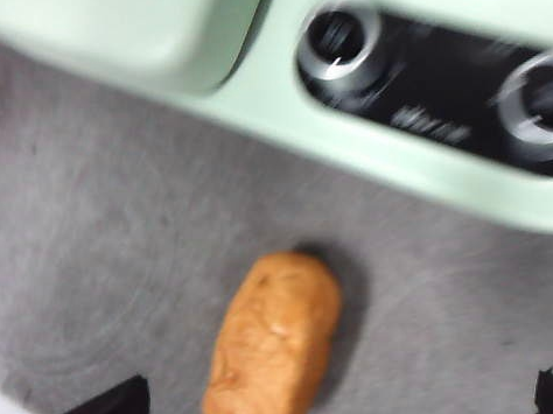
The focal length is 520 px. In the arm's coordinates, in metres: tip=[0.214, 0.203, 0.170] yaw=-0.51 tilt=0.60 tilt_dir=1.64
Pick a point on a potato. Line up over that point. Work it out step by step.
Potato: pixel (271, 349)
Spot straight below the gripper: (445, 360)
Gap right in the image ≈ -0.070 m
Gap up in the image ≈ 0.006 m
Image right, in the arm's axes = (cos(yaw), sin(yaw)) = (cos(-0.51), sin(-0.51)) = (0.873, -0.488)
Image up, in the arm's axes = (-sin(yaw), cos(yaw)) = (0.488, 0.873)
Move = gap right · image right + gap up · image up = -0.070 · (0.873, -0.488) + 0.006 · (0.488, 0.873) = (-0.058, 0.039) m
Target = tip + move = (0.214, 0.203) + (-0.058, 0.039) = (0.156, 0.242) m
Length of the move = √((-0.058)² + 0.039²) = 0.070 m
Lined up to begin with (within 0.02 m)? 0.070 ≥ 0.02, so no
